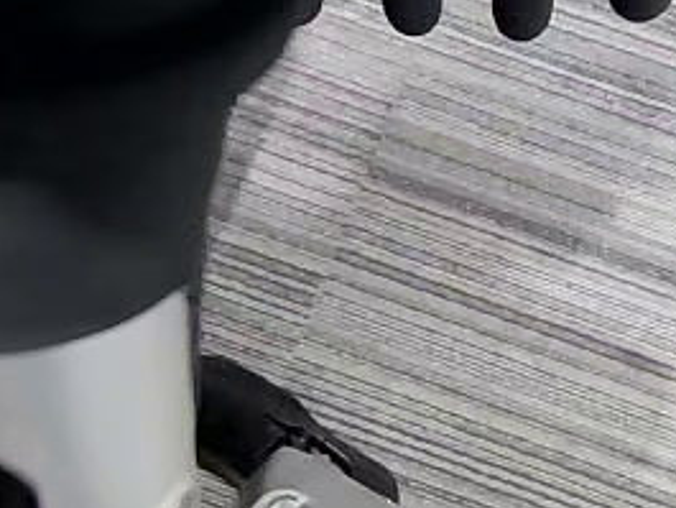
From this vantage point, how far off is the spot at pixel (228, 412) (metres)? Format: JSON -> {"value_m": 0.541}
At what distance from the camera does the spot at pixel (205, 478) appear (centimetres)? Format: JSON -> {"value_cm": 55.7}
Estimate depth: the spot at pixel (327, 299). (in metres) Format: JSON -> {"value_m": 0.577}
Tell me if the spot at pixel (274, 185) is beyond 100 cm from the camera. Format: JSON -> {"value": false}
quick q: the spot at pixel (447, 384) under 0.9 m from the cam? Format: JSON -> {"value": true}
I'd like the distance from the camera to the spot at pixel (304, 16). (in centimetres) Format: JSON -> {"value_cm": 8.3}
